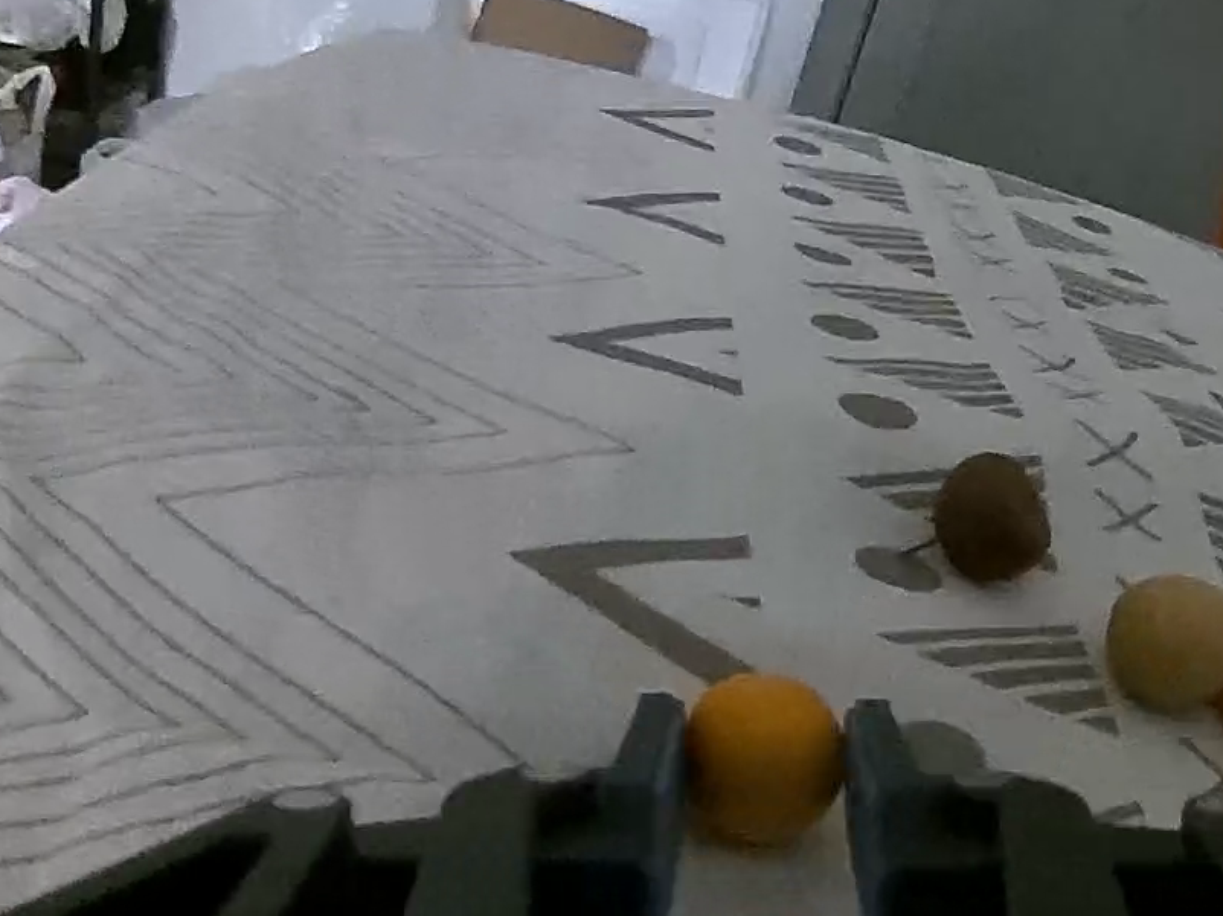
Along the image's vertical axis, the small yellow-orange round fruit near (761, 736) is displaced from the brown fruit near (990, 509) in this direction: down.
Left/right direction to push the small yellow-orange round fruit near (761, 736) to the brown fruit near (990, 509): right.
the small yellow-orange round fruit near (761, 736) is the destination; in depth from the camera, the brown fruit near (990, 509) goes closer
